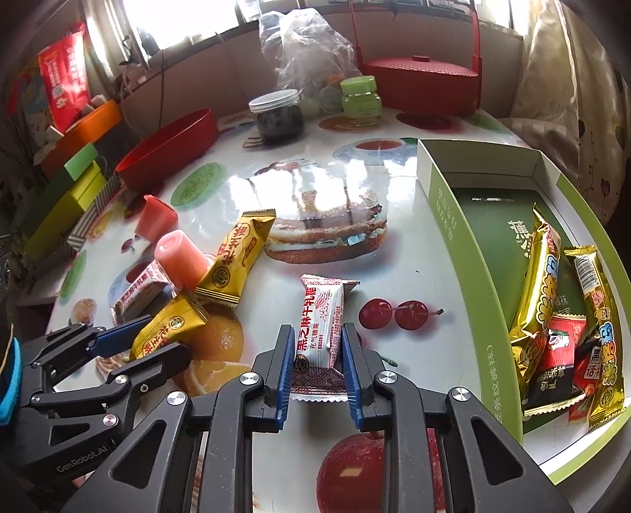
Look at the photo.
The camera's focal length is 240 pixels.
Question: Check: point column 270, row 409 nearer than 4 centimetres to camera? True or false?
Answer: False.

Question: Along the camera's depth axis, how much farther is point column 402, row 125 than point column 180, row 424 (cm)? Use a full sentence.
Answer: The additional distance from the camera to point column 402, row 125, beyond point column 180, row 424, is 21.3 centimetres.

Question: Is point column 224, row 206 further back in the scene than point column 241, row 444? True or false?
Answer: True.

Question: distance from point column 224, row 206 to point column 270, row 409 (cm)? Use a full sentence.
Answer: The segment joining point column 224, row 206 and point column 270, row 409 has a length of 20.4 centimetres.

Question: depth of point column 159, row 144
(Unit: cm) Use a full sentence.
Answer: Point column 159, row 144 appears at a camera distance of 40.7 centimetres.

